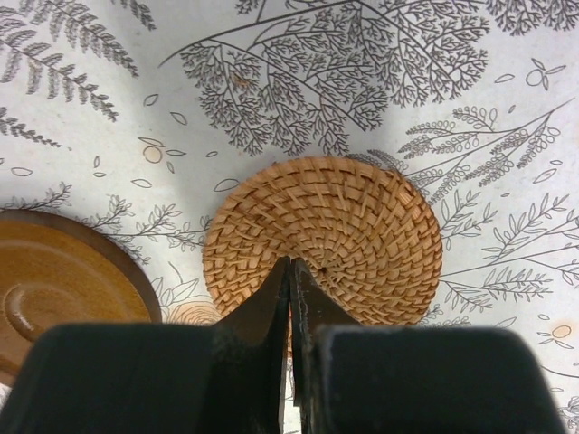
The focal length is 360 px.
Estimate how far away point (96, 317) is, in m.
0.17
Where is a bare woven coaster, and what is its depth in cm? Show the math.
Pixel: (345, 214)
Edges: (209, 230), (441, 247)
Apparent size = √((441 - 209)² + (247 - 230)²) = 233 px
True size ≈ 9.9 cm
Depth = focal length · true size / apparent size = 360 · 9.9 / 233 = 15.3 cm
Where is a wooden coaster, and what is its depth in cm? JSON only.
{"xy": [63, 273], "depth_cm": 15.9}
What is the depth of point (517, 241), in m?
0.15
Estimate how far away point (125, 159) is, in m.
0.14
